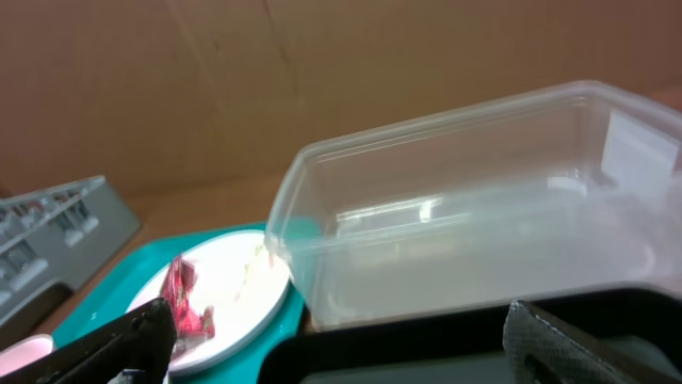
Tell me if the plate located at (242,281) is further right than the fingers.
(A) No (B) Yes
A
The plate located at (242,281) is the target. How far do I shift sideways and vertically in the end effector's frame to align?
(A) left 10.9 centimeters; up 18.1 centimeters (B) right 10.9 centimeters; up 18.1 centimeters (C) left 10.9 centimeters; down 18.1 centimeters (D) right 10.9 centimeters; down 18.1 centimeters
C
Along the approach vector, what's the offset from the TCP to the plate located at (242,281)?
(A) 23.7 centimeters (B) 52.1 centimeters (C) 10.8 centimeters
A
